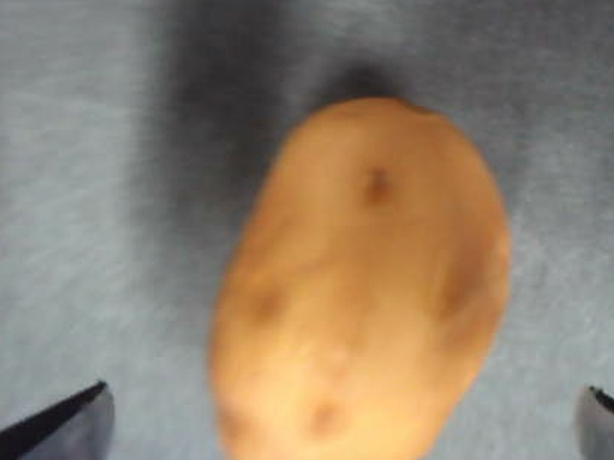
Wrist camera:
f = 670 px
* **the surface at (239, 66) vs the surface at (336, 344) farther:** surface at (239, 66)
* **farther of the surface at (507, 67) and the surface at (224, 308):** surface at (507, 67)
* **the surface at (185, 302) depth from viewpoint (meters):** 0.189
